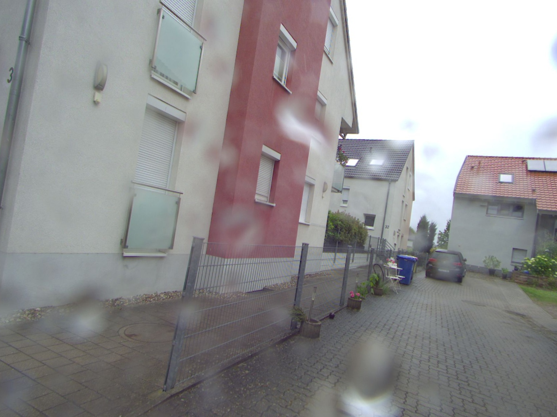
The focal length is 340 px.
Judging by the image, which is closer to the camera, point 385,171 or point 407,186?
point 385,171

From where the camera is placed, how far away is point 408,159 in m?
28.2

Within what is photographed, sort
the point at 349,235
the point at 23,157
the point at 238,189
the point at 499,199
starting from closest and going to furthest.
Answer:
the point at 23,157 < the point at 238,189 < the point at 349,235 < the point at 499,199

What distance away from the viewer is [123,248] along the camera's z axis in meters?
5.49

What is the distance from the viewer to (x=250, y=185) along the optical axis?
7654 millimetres

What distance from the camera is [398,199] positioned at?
85.7 ft

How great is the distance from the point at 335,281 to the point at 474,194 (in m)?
23.5

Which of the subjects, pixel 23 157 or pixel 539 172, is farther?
pixel 539 172

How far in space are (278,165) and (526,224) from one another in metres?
24.1

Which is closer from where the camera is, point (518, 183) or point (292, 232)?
point (292, 232)

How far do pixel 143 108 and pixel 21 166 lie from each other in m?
1.99

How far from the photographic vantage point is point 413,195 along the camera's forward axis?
33.0 m

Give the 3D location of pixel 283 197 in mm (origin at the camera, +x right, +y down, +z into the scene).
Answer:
(143, -265, 9034)

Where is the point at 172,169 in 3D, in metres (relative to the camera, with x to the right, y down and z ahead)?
(-1.98, -0.70, 6.54)

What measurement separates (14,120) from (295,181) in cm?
633

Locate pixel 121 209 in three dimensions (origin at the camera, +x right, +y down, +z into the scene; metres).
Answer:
(-2.48, 0.01, 5.51)

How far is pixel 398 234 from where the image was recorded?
28.0 metres

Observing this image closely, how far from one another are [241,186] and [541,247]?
22203 millimetres

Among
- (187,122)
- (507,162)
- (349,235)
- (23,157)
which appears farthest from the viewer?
(507,162)

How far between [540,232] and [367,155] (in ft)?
43.9

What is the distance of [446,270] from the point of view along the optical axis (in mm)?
16662

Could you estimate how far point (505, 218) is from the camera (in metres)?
25.2

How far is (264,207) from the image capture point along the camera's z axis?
8.26 m
